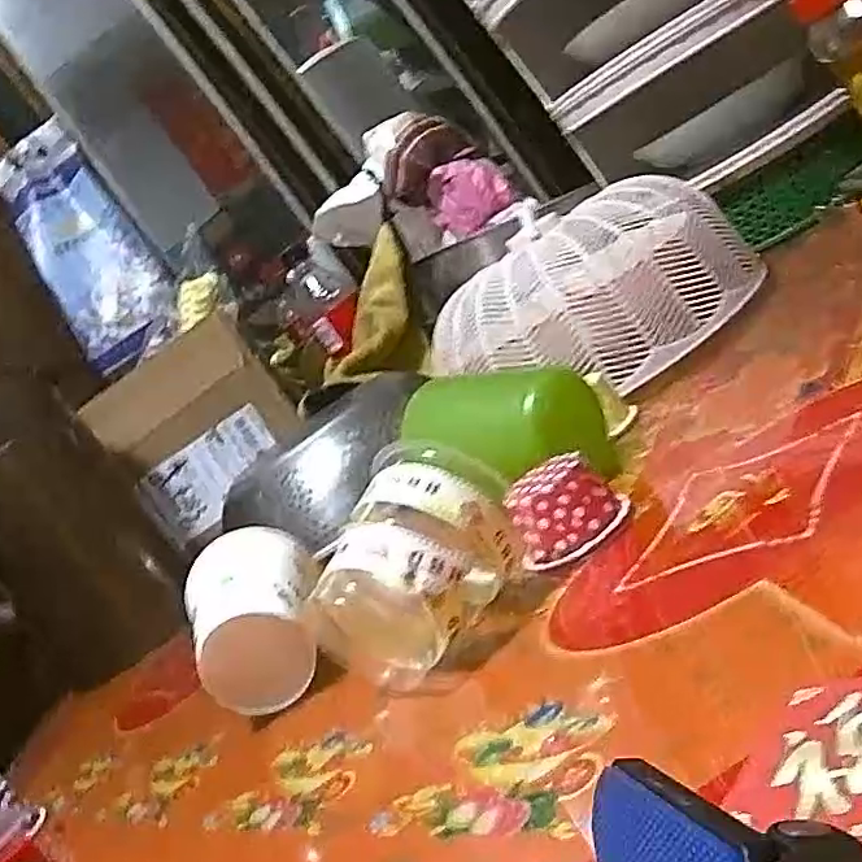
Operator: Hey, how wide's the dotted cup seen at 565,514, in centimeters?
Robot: That'd be about 4.2 centimeters.
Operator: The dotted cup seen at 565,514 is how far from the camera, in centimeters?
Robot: Estimated at 37.5 centimeters.
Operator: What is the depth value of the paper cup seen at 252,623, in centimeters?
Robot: The paper cup seen at 252,623 sits about 43.2 centimeters away.
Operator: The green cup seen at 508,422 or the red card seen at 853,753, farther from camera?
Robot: The green cup is farther.
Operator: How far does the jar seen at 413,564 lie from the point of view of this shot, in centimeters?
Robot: It's roughly 35.0 centimeters from the lens.
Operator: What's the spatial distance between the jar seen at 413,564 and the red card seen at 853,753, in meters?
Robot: Straight line: 0.189 meters.
